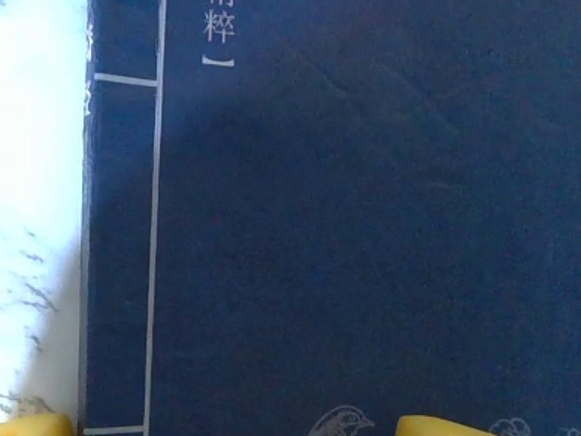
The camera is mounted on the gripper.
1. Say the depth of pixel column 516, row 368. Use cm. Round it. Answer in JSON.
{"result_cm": 10}
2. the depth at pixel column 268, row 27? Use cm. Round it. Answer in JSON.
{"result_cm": 9}
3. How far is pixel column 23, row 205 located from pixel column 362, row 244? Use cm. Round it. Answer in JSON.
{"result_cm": 5}
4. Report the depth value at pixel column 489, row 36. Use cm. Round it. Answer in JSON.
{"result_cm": 10}
